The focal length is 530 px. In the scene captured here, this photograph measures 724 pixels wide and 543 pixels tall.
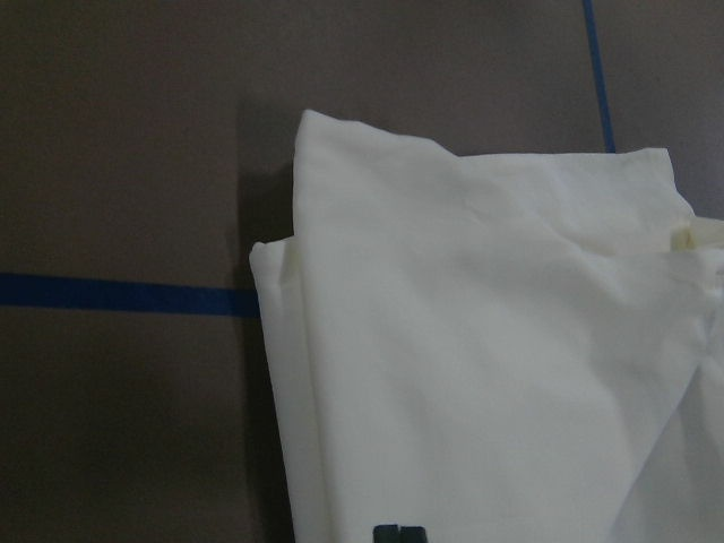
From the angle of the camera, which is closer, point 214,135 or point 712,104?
point 214,135

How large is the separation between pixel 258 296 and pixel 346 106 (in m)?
0.10

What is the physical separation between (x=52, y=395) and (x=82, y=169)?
7.6cm

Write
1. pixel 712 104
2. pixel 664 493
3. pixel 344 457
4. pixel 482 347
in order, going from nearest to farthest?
pixel 344 457 < pixel 482 347 < pixel 664 493 < pixel 712 104

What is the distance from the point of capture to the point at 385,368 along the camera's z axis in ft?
0.67

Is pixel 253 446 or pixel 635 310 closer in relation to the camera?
pixel 253 446

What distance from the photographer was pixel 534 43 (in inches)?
12.76

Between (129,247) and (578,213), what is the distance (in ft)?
0.75

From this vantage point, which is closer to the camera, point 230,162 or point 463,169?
point 230,162

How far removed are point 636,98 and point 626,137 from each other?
0.04m

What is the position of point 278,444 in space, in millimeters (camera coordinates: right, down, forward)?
(-31, 62, 194)

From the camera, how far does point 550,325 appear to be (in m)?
0.26

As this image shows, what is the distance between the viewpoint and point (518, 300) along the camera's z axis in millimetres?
252

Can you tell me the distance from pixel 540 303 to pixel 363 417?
11.3cm

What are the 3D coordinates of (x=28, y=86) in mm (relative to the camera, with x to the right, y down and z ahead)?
(-113, -64, 178)

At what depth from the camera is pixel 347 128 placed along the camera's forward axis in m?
0.23

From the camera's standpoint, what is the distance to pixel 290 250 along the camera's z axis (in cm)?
20.2

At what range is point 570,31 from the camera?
347 mm

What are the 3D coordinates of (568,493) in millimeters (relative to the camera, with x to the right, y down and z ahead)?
(93, 99, 237)

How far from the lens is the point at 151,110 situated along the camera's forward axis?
0.20 meters

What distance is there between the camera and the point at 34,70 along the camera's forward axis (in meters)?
0.18

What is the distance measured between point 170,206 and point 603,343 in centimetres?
21.6

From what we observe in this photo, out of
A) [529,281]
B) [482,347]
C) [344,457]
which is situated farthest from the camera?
[529,281]
